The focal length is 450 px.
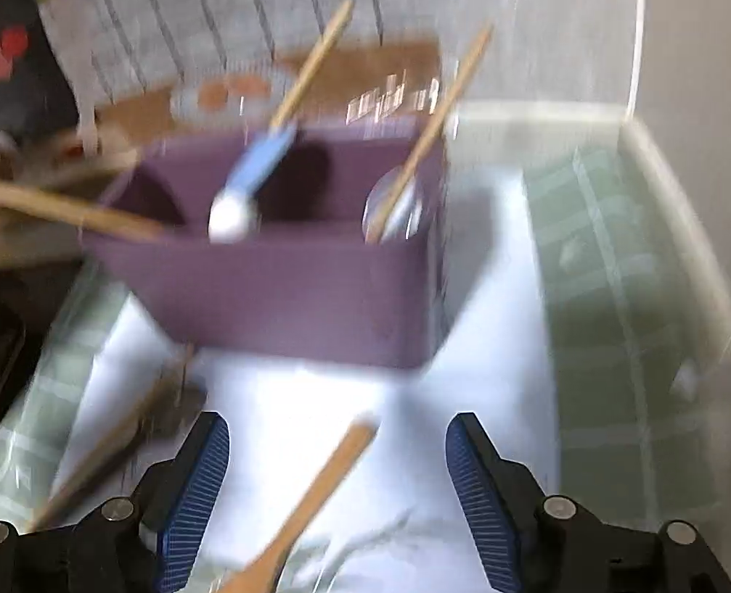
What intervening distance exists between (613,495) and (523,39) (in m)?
0.285

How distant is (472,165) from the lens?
335 mm

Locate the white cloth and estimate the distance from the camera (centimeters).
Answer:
[411,538], 18.6 centimeters

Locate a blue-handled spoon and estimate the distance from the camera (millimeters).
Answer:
(255, 175), 196 millimeters

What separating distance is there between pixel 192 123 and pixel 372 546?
349mm

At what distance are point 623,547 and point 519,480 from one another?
2.7 cm

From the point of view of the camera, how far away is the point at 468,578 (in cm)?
16.9

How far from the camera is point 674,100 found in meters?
0.209

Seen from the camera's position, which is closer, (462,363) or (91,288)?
(462,363)

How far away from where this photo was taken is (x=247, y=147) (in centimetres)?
23.6

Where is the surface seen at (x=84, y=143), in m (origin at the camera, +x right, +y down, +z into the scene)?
(-0.281, -0.158, 0.368)

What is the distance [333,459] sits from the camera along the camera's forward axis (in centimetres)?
21.7

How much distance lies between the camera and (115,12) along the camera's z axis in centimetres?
26.1

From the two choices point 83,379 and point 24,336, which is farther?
point 24,336

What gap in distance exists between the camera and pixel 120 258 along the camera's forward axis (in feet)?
0.688

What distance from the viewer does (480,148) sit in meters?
0.324

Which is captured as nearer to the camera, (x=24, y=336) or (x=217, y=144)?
(x=217, y=144)

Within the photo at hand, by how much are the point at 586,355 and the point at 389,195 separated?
0.454 ft

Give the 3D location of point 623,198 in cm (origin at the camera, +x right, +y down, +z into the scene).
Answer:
(17.6, -6.6, 26.1)
